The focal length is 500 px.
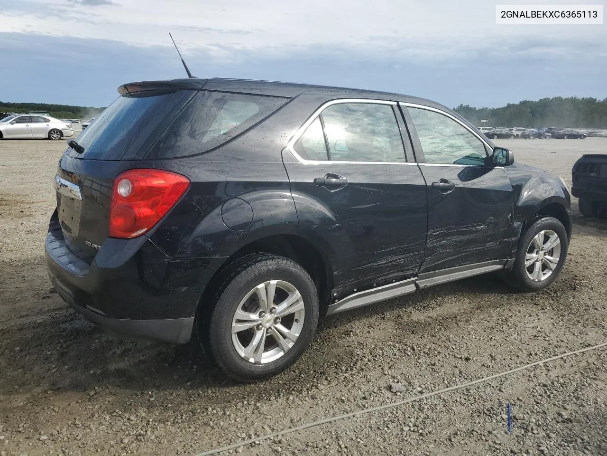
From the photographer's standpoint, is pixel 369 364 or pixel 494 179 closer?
pixel 369 364

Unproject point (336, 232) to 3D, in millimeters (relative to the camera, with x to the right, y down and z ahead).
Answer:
(214, 32, 3221)

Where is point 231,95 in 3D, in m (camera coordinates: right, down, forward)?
(-0.44, -0.81, 3.04)

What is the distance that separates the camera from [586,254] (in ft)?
20.1

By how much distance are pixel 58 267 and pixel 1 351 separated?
34.4 inches

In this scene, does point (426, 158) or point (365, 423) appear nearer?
point (365, 423)

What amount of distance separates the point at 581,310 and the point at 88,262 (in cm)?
397

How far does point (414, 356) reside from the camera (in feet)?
11.4

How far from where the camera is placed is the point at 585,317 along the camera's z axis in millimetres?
4191

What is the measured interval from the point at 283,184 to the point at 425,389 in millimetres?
1524

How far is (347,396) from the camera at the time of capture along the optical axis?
116 inches

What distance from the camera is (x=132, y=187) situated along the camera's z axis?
8.60 feet

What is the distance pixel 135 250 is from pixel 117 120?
3.22 ft

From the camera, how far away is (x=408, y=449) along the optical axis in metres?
2.50

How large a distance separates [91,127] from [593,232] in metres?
7.11

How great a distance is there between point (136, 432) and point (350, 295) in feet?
5.33

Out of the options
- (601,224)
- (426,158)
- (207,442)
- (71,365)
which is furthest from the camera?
(601,224)

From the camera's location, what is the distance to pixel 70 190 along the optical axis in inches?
120

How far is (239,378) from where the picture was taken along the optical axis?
299 centimetres

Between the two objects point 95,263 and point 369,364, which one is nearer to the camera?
point 95,263

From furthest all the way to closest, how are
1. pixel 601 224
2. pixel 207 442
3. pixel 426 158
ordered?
pixel 601 224 → pixel 426 158 → pixel 207 442

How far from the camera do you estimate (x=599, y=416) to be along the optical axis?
2766 mm

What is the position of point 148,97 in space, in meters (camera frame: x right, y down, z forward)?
(-0.96, -0.81, 3.08)
